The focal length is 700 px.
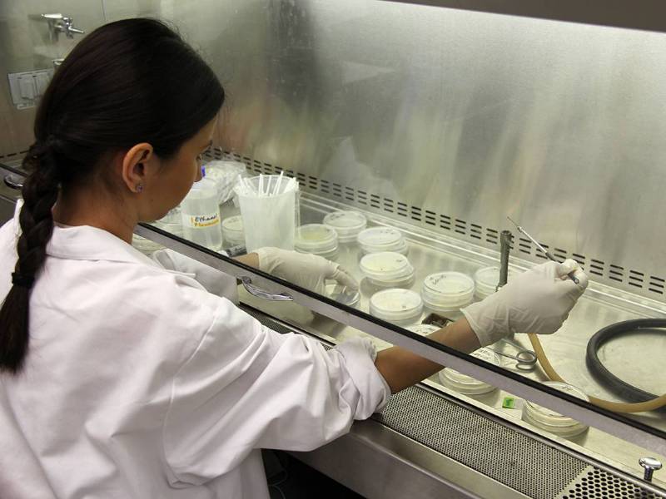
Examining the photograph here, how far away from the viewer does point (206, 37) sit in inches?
75.0

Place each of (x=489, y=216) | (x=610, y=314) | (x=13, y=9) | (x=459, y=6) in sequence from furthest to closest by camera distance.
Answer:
(x=13, y=9)
(x=489, y=216)
(x=610, y=314)
(x=459, y=6)

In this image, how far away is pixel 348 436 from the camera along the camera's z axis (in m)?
1.40

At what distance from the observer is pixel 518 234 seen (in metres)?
1.60

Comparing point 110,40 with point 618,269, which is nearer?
point 110,40

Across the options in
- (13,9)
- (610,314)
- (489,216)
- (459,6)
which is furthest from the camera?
(13,9)

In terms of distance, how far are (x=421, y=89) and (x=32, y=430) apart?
3.63 ft

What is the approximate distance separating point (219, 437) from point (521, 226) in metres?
0.85

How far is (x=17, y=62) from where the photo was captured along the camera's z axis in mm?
2230

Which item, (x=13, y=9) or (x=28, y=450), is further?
(x=13, y=9)

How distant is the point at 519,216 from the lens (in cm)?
162

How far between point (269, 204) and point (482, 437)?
26.7 inches

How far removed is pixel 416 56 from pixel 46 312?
39.6 inches

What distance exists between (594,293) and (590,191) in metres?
0.26

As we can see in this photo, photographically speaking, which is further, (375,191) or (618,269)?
(375,191)

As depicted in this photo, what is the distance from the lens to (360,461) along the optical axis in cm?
141

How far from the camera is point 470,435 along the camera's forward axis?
53.9 inches

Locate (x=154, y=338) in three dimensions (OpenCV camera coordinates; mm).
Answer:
(-277, 138, 1093)

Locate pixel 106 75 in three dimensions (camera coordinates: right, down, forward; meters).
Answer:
(-0.36, -0.27, 1.11)

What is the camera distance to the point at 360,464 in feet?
4.62

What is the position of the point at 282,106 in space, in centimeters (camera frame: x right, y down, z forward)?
(-14, -40, 195)

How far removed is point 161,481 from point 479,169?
0.97 metres

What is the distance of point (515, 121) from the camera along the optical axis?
5.11ft
